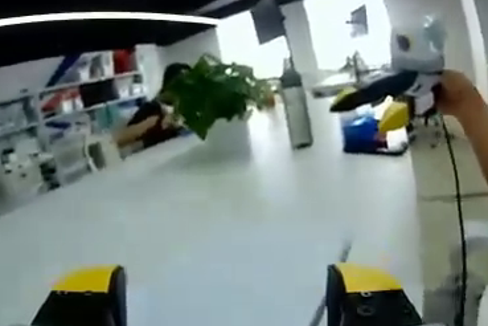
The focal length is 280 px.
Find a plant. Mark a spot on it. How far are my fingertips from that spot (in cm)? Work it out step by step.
Where the fingertips would meet: at (217, 258), depth ≈ 12.4 cm
Plant: at (214, 90), depth ≈ 82.7 cm
Ahead = object depth - fingertip depth = 82.7 - 12.4 = 70.3 cm
Right of the fingertips ≈ -2.3 cm
Down from the fingertips ≈ -22.9 cm
Distance = √(ahead² + right² + down²) = √(70.3² + (-2.3)² + (-22.9)²) = 74.0 cm
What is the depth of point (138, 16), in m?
4.510
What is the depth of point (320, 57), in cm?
490.8
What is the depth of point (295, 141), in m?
0.832
